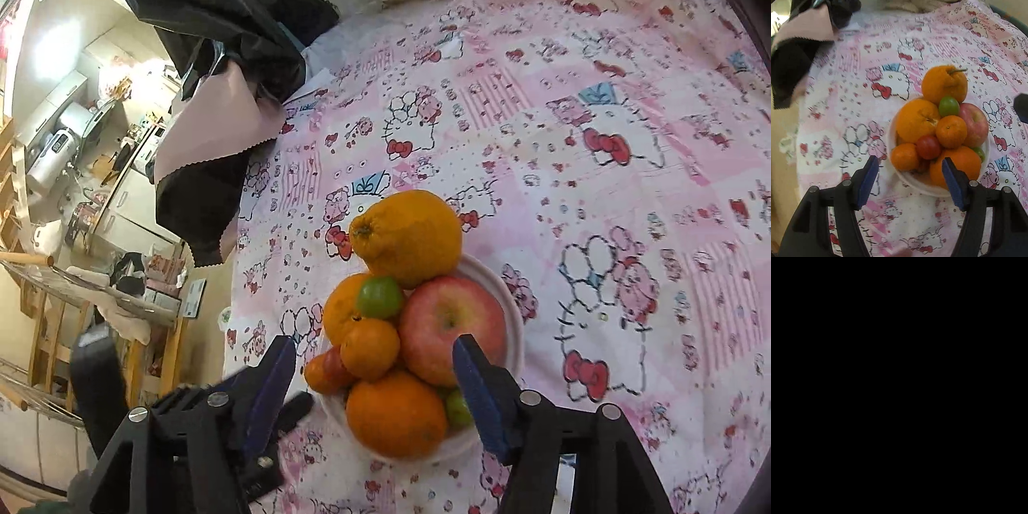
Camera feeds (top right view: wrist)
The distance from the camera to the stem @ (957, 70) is 15 cm.
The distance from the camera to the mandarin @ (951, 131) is 14 cm.
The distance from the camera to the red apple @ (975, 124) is 17 cm.
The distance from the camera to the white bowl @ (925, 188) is 17 cm.
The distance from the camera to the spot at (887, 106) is 26 cm.
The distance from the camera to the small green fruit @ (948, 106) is 16 cm.
